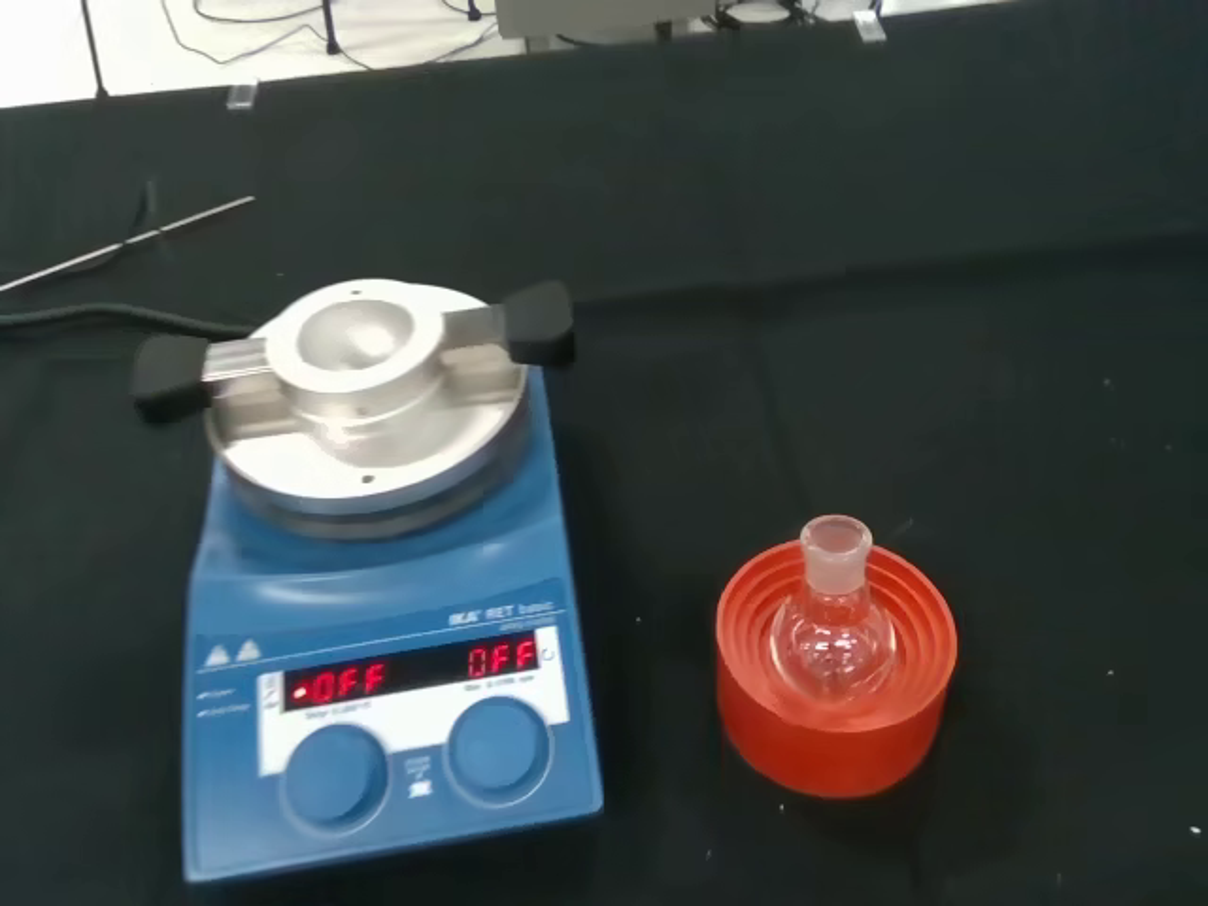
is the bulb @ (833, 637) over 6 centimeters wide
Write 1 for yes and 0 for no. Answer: 0
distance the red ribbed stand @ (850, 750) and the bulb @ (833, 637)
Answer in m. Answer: 0.043 meters
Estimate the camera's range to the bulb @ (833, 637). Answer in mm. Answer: 453 millimeters
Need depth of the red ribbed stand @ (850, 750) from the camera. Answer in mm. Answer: 438 millimeters
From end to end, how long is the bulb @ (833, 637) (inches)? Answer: 3.0 inches
